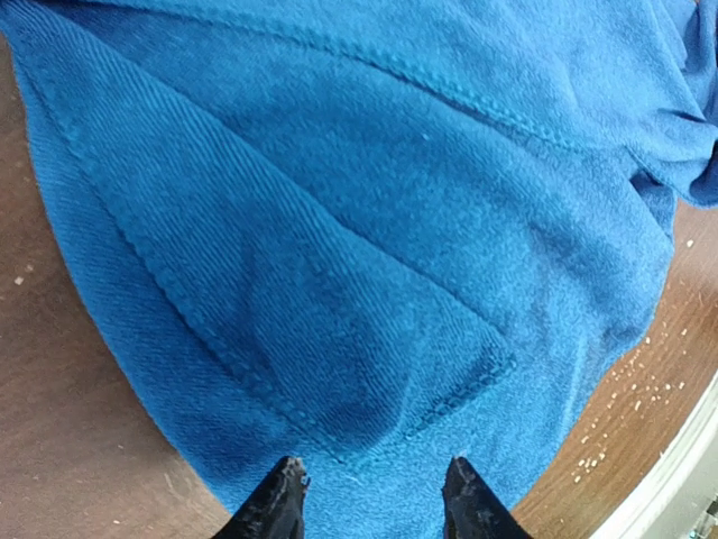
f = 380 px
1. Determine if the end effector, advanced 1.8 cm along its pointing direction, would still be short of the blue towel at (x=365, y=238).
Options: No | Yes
Yes
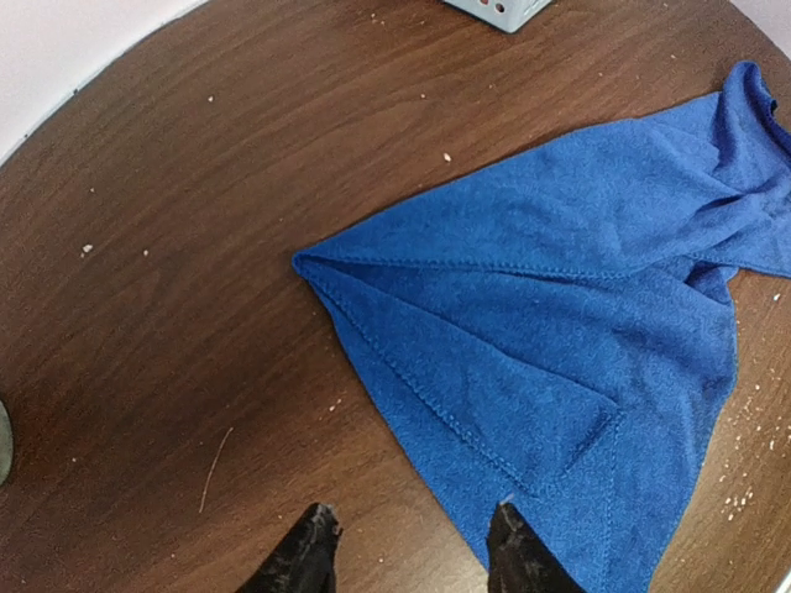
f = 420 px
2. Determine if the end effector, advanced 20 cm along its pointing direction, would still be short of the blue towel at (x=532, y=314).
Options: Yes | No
No
